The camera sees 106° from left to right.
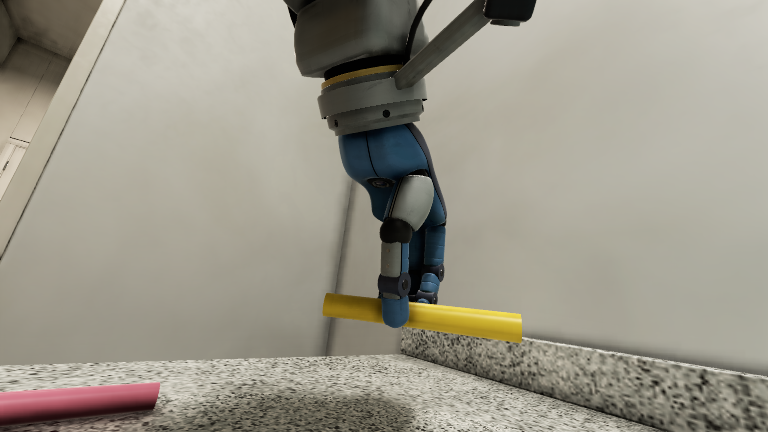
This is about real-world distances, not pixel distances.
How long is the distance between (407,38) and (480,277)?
37.8 cm

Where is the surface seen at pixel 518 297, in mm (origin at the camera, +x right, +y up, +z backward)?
(184, -111, -400)

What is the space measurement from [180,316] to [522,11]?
0.648 metres

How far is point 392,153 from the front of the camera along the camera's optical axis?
16.8cm

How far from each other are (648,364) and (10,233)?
805mm

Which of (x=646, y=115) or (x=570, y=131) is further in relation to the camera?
(x=570, y=131)

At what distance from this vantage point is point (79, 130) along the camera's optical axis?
0.479m

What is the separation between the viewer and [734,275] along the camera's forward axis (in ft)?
0.864

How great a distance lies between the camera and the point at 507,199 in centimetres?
45.2

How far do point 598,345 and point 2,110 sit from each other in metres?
4.568

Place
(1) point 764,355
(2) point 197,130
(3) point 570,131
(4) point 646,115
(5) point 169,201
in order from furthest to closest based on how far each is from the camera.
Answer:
(2) point 197,130, (5) point 169,201, (3) point 570,131, (4) point 646,115, (1) point 764,355

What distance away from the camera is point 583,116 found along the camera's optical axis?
1.311 ft

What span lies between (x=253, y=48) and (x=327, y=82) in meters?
0.684

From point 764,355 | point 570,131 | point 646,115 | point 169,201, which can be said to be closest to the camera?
point 764,355

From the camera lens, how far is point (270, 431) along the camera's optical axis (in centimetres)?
17.9

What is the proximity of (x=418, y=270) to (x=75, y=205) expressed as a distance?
57.0 cm

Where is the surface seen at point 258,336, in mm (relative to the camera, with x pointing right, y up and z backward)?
(-261, -251, -610)

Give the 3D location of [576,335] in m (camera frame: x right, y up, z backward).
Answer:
(0.223, -0.139, -0.340)

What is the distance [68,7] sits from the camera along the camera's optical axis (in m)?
2.442

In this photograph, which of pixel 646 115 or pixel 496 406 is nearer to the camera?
pixel 496 406

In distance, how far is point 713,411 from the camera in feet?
0.803

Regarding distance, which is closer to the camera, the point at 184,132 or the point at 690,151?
the point at 690,151

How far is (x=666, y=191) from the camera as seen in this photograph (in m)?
0.314
